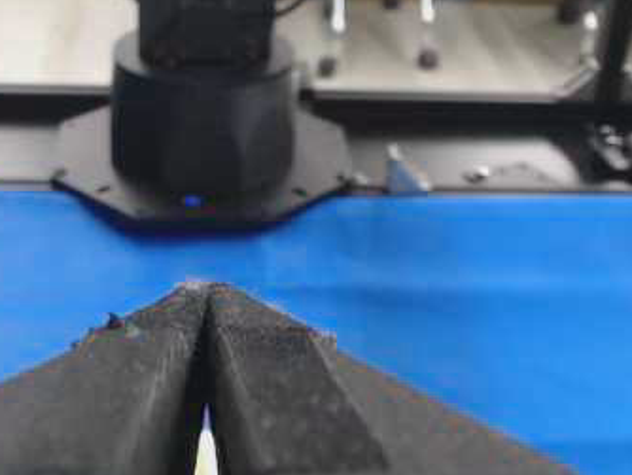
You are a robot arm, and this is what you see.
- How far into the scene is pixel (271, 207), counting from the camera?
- 76.8 cm
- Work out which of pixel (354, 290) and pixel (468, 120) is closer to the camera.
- pixel (354, 290)
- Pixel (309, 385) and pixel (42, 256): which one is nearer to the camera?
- pixel (309, 385)
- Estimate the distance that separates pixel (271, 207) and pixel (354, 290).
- 9.2 cm
